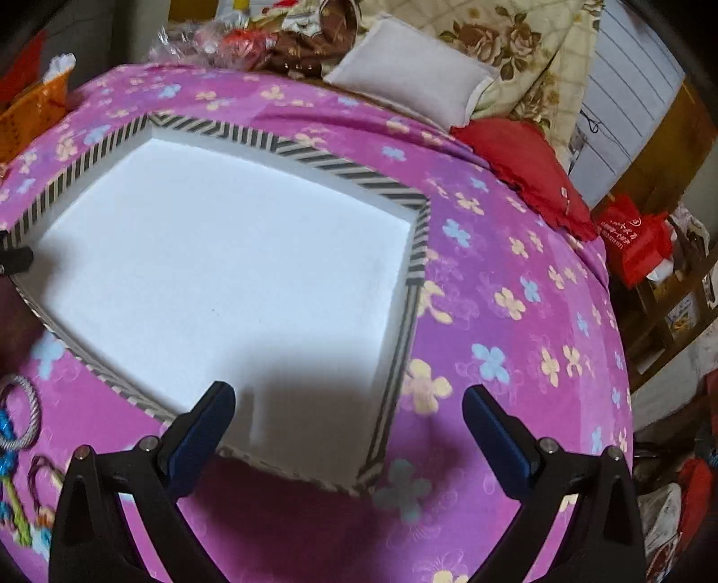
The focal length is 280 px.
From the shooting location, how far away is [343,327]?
0.174m

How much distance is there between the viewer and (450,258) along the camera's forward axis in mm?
245

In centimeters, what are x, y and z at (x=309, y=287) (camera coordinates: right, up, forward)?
(-2.5, 1.3, 18.2)

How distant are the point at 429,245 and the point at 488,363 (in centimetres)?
12.0

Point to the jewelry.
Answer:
(20, 422)

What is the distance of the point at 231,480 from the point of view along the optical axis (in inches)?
4.36

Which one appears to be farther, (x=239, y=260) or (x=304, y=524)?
(x=239, y=260)

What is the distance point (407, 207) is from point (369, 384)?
0.157m

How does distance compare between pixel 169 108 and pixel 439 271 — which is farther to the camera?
pixel 169 108

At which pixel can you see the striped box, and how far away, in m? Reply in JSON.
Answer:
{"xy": [350, 173], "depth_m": 0.217}

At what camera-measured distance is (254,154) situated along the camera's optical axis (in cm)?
22.2

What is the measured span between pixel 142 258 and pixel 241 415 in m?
0.130

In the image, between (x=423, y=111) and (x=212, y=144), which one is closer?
(x=212, y=144)

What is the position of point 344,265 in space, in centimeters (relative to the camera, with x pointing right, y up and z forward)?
(-0.1, 3.0, 20.0)

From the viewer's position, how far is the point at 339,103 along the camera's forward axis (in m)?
0.377

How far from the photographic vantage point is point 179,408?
0.120m

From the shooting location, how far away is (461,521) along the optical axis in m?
0.125

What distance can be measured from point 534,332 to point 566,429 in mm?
108

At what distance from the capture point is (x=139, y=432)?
0.345 ft
